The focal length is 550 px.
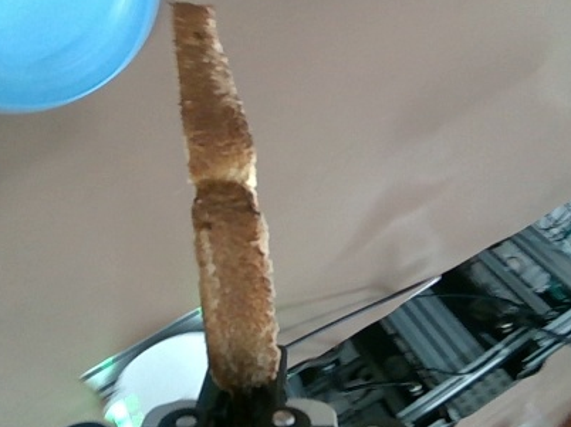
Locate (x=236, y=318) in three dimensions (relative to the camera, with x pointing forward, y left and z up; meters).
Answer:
(0.132, 0.012, -0.025)

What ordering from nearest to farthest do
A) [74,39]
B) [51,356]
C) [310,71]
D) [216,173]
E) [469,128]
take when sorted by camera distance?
[216,173]
[74,39]
[310,71]
[51,356]
[469,128]

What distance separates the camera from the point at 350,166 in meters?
0.667

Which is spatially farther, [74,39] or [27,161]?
[27,161]

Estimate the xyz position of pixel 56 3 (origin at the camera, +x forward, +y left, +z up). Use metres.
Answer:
(0.401, 0.173, 0.158)

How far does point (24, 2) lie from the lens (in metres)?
0.392

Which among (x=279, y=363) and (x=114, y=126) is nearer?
(x=279, y=363)

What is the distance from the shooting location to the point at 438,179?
766mm

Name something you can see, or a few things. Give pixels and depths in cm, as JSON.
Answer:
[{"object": "bread slice", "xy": [220, 213], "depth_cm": 13.2}]

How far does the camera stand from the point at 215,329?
135 mm

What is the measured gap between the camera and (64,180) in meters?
0.505

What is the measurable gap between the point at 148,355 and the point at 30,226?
242mm

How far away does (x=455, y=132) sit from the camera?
71.9 centimetres

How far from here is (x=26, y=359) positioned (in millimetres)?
621

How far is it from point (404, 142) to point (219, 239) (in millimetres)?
585

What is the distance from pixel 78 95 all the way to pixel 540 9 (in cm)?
54.6

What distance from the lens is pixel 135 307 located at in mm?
648

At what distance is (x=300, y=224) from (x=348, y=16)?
26.5cm
